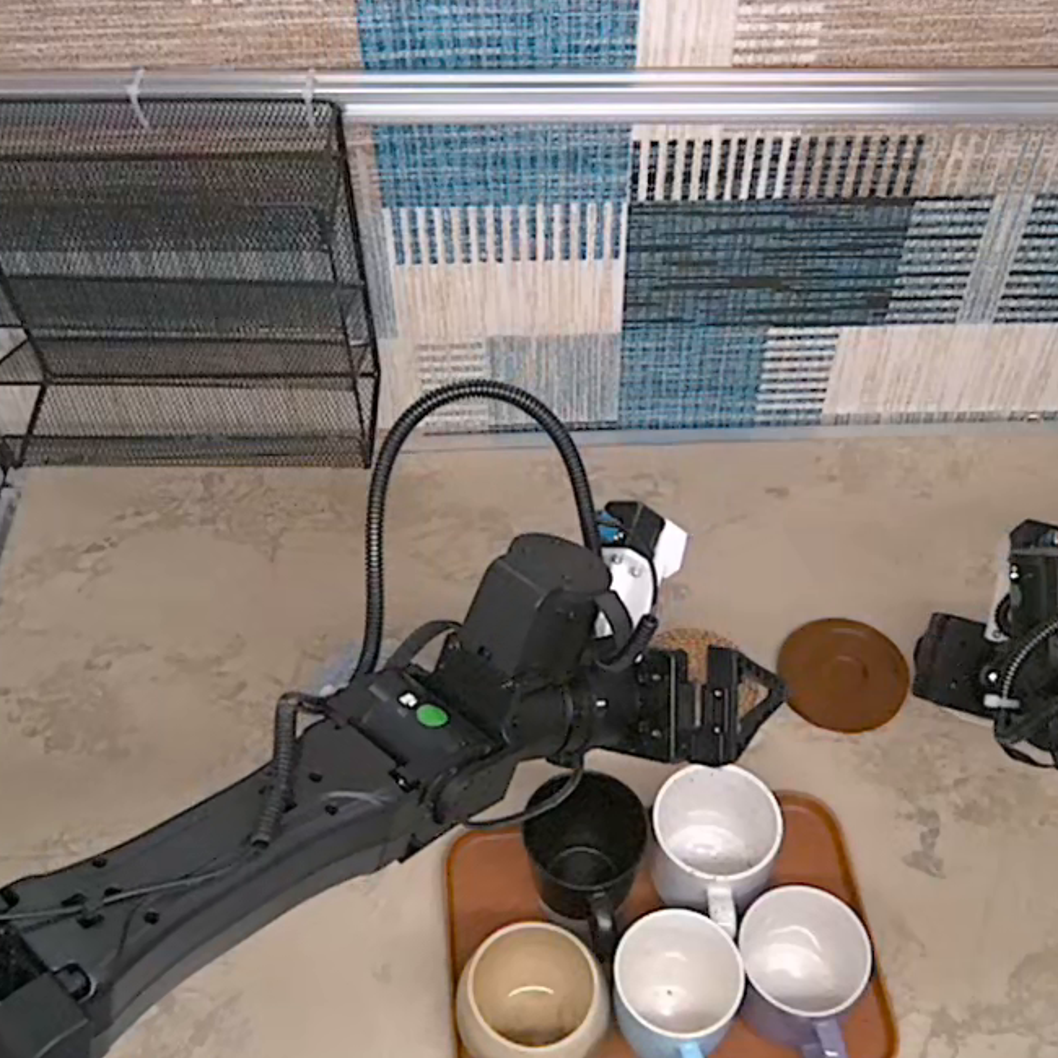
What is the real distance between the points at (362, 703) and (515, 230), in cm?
61.3
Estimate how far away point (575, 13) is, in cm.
92.8
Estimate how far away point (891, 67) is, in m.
0.968
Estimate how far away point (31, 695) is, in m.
1.051
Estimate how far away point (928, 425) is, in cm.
126.0
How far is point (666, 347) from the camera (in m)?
1.188
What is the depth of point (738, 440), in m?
1.255
